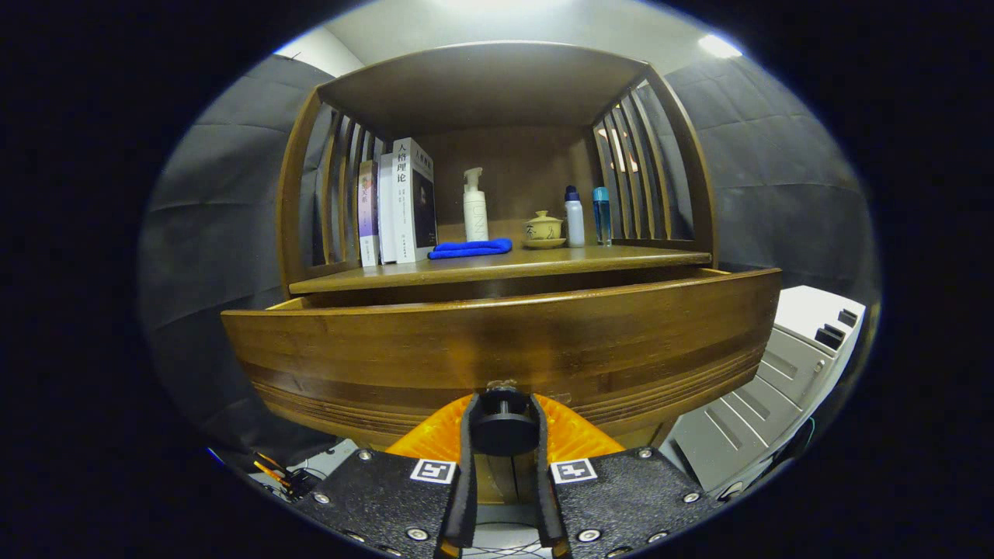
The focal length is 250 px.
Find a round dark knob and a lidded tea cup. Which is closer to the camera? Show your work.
Round dark knob: pixel (503, 423), depth ~ 10.7 cm
Lidded tea cup: pixel (543, 229), depth ~ 44.8 cm
Depths: 10.7 < 44.8
Answer: round dark knob
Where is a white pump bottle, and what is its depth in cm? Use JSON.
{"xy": [474, 206], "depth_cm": 44.9}
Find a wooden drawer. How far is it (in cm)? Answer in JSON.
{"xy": [497, 341], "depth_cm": 14.1}
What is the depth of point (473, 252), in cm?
41.8
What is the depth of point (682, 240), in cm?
29.0
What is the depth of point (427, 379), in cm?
14.6
